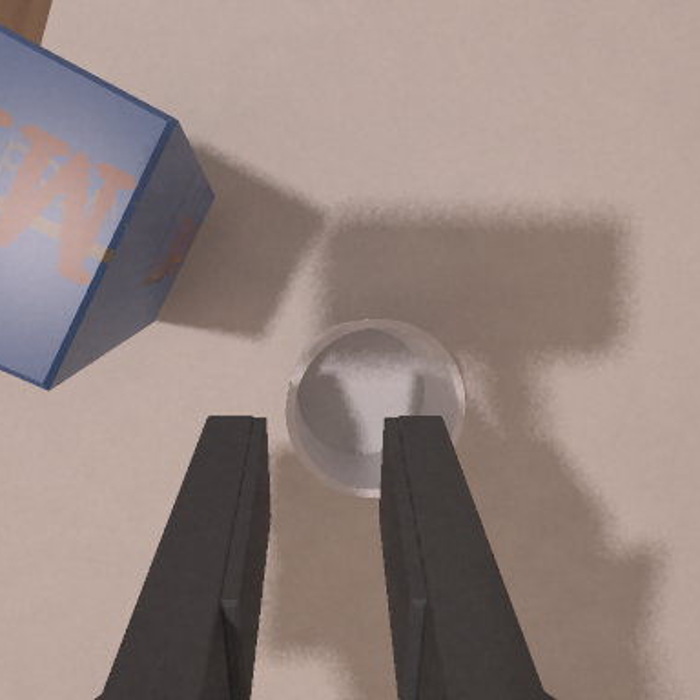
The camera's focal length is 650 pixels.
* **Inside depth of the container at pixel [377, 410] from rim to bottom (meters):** 0.020
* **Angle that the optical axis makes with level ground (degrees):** 78
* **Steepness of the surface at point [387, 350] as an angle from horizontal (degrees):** 0
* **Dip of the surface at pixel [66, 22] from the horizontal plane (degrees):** 0
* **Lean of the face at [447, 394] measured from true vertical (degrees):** 7
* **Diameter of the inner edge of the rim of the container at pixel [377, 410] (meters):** 0.036
